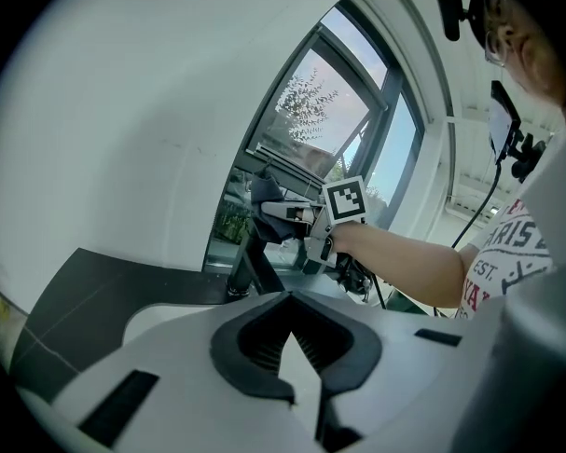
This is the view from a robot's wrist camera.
Question: If I'm looking through this camera, how far away is the faucet stem at pixel (x=249, y=267) (centimetres)? Round it.
Answer: 25 cm.

Question: Based on this photo, what's the distance between the faucet stem at pixel (x=249, y=267) and pixel (x=163, y=284) (centimetres)? Round it.
Answer: 20 cm.

Question: Compute the depth of pixel (x=276, y=149) in camera coordinates. [centimetres] Round it.
Answer: 60 cm.

